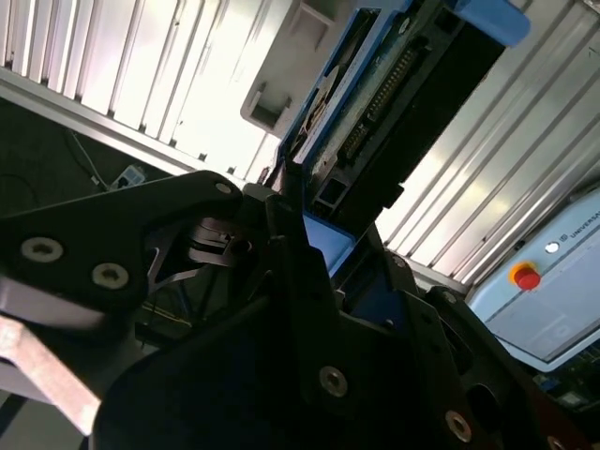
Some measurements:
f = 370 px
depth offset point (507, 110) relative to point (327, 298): 34.8 cm
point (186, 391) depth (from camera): 6.2 cm
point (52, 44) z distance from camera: 41.4 cm
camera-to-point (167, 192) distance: 9.9 cm
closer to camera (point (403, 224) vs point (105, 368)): point (105, 368)
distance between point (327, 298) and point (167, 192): 5.1 cm
